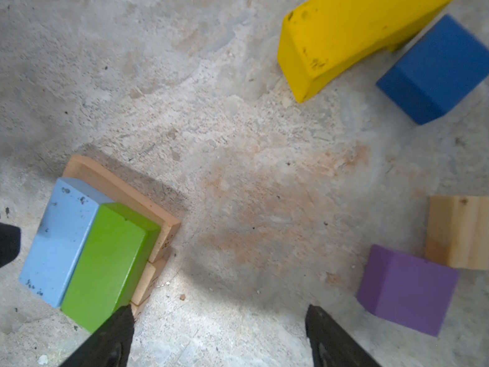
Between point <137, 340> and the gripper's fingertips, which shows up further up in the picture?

The gripper's fingertips.

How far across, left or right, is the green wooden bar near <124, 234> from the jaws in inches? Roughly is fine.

2in to the left.

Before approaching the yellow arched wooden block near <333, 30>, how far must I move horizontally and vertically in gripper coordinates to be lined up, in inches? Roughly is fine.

2in to the right; 4in up.

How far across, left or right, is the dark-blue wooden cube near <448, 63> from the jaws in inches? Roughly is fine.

4in to the right.

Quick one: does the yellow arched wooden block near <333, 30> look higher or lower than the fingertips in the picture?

Higher.

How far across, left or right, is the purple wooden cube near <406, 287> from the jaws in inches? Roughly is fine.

3in to the right.

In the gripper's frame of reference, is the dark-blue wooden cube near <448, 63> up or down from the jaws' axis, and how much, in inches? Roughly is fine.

4in up.

